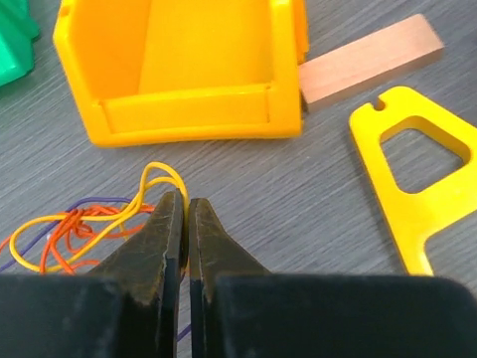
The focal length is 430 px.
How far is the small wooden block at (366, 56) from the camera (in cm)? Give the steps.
True span: about 2.8 cm
Edges: (359, 38), (378, 83)
Span in pixels = sqrt((378 - 359)^2 + (83 - 38)^2) = 49 px
Distance from the camera = focal length * true span / span in pixels = 430 * 2.8 / 49 = 24.6 cm
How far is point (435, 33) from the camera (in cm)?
23.8
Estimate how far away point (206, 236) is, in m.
0.104
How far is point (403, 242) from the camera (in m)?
0.191
